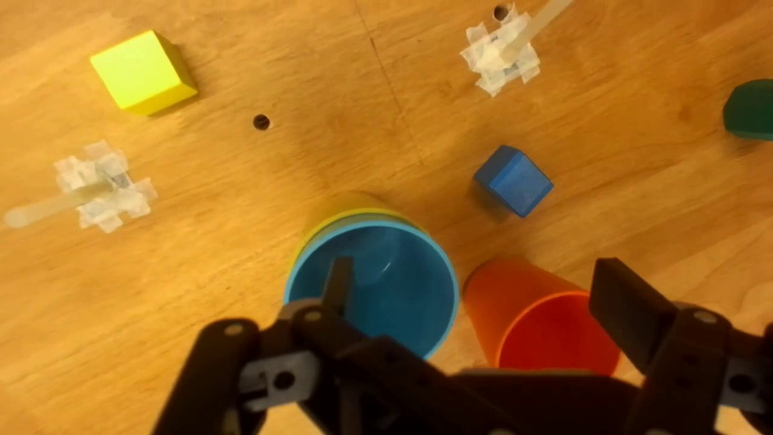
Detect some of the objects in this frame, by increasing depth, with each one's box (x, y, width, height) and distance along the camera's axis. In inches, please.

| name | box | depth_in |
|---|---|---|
| translucent plastic stick | [5, 181, 108, 47] | 6.7 |
| yellow cube | [91, 30, 107, 85] | 8.7 |
| yellow cup | [291, 192, 131, 73] | 9.2 |
| blue cup | [284, 214, 174, 144] | 10.0 |
| blue cube | [474, 145, 79, 73] | 10.6 |
| orange cup | [463, 258, 157, 117] | 12.9 |

